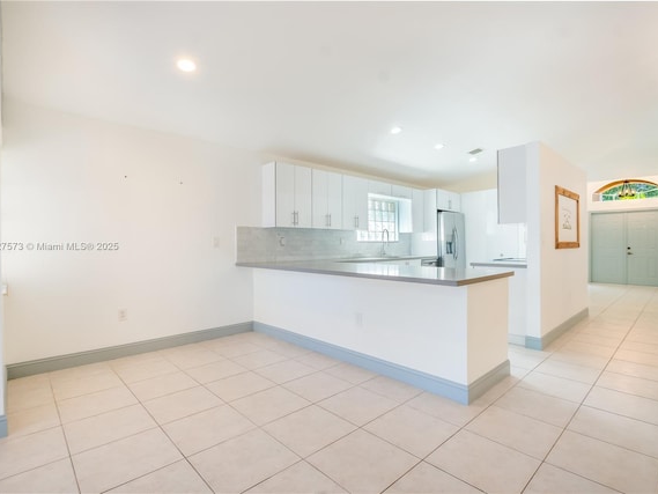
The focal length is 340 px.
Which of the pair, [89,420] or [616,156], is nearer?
[89,420]

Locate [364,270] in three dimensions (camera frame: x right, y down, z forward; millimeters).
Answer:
(316, 202, 2926)

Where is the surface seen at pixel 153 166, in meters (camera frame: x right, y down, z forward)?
(-1.83, -0.84, 3.60)

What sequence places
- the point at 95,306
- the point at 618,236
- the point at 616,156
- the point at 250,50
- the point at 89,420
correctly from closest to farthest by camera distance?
the point at 89,420
the point at 250,50
the point at 95,306
the point at 616,156
the point at 618,236

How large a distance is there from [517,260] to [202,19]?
158 inches

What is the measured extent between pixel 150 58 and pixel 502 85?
3.28 m

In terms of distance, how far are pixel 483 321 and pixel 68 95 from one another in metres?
3.80

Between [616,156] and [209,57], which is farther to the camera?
[616,156]

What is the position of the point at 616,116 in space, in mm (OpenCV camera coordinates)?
(4041, -1830, 4604)

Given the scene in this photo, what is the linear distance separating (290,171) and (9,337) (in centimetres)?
313

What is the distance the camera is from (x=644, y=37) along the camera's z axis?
2947 millimetres

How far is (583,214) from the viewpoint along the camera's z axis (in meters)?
4.75

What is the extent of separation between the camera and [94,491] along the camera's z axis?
61.2 inches

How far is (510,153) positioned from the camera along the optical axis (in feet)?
11.8

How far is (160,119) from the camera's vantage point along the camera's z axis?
135 inches

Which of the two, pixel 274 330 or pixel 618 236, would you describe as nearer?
pixel 274 330

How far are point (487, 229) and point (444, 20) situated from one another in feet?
15.6

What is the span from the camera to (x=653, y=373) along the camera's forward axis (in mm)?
2692

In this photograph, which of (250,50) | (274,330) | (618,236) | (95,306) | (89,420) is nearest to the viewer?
(89,420)

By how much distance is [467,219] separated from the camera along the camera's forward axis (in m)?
6.78

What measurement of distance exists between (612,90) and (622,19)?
4.79 ft

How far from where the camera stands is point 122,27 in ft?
7.54

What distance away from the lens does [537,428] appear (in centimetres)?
193
